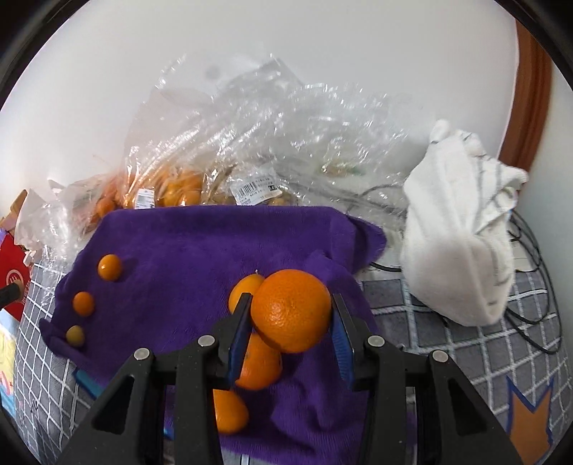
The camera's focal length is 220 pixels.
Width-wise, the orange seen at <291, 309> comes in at 4 centimeters.
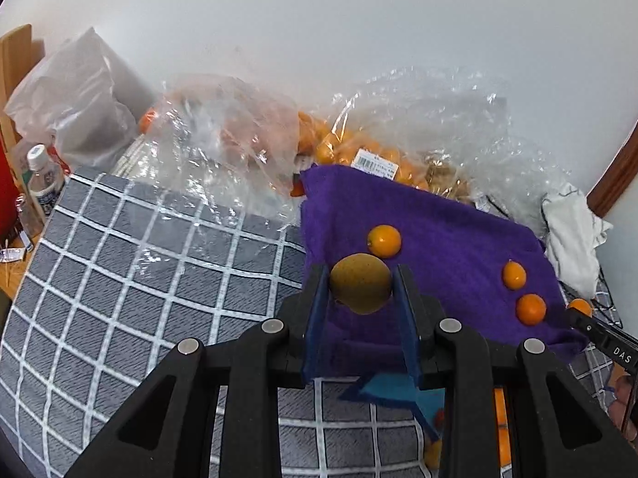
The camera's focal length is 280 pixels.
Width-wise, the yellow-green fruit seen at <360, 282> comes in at 3 centimeters.
